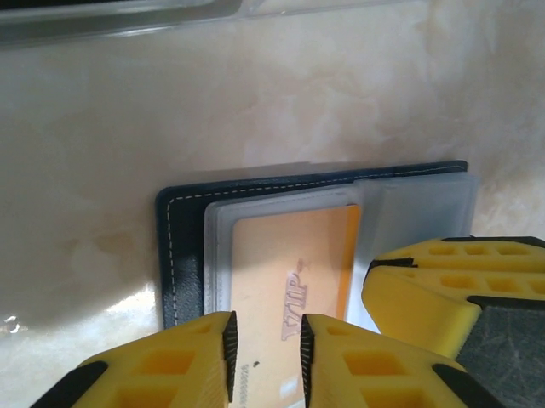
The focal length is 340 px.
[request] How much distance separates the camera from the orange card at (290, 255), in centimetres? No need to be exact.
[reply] 12 centimetres
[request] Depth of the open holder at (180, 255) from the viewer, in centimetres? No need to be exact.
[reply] 10 centimetres
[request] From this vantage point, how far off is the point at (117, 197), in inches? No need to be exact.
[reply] 4 inches
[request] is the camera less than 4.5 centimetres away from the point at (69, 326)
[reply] no
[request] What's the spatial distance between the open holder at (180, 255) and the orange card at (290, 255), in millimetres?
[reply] 38 millimetres
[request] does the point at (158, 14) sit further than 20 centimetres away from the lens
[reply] no
